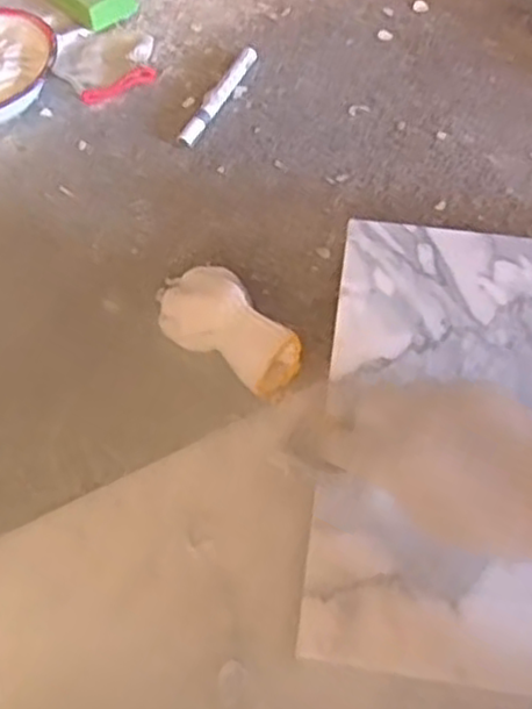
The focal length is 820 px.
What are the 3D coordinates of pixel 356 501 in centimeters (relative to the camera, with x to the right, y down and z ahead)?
(5.2, 8.6, 48.8)

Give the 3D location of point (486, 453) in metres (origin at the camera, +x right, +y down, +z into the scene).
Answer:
(0.110, 0.049, 0.420)

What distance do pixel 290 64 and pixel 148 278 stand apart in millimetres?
297

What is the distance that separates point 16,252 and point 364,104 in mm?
345

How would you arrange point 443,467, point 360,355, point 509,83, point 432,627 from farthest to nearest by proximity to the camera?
point 509,83 → point 360,355 → point 432,627 → point 443,467

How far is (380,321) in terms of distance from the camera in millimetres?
551

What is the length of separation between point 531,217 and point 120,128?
1.232 feet

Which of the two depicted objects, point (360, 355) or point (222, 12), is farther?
point (222, 12)

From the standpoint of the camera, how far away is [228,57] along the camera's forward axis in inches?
32.01

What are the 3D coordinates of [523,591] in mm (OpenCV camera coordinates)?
(143, 132, 472)

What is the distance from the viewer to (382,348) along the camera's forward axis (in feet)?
1.779

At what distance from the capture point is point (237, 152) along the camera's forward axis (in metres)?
0.734

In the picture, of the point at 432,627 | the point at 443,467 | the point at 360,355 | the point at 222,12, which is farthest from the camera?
the point at 222,12

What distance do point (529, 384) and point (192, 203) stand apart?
0.319 metres

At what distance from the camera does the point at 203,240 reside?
0.666 meters

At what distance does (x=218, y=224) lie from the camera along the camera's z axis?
675mm

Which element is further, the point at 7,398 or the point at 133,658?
the point at 7,398

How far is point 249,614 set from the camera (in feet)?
1.587

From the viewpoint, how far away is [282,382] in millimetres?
580

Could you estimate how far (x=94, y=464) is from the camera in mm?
562

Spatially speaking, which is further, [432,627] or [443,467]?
[432,627]

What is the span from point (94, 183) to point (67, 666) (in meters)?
0.419

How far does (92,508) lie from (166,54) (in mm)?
501
